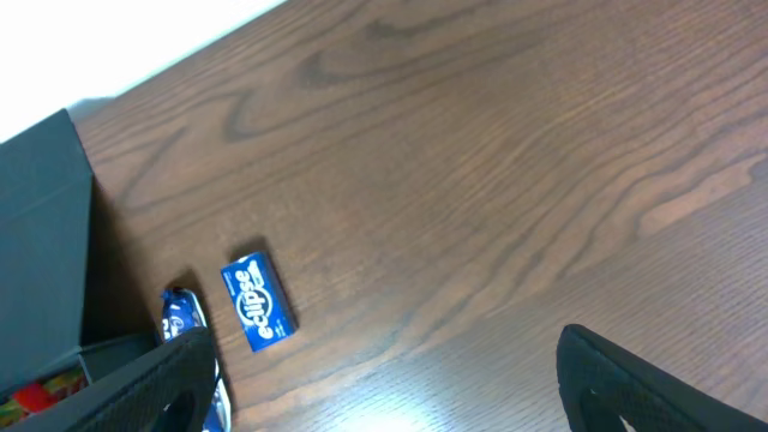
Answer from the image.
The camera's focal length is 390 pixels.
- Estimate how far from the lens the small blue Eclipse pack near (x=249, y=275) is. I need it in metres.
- 0.333m.
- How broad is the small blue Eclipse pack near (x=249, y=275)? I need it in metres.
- 0.042m.
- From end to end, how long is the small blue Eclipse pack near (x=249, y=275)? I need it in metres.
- 0.076m.
